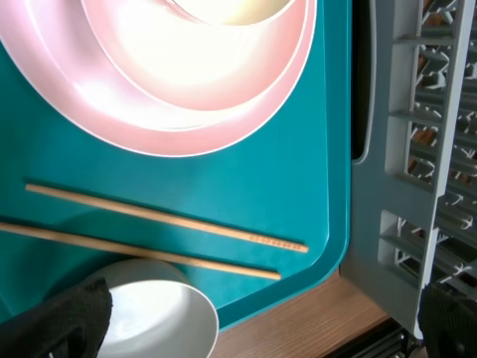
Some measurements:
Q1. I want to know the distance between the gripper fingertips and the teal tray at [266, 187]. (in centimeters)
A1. Roughly 19.1 cm.

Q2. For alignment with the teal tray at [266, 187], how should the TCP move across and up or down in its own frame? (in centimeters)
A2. Right by 0.1 cm; down by 5.9 cm.

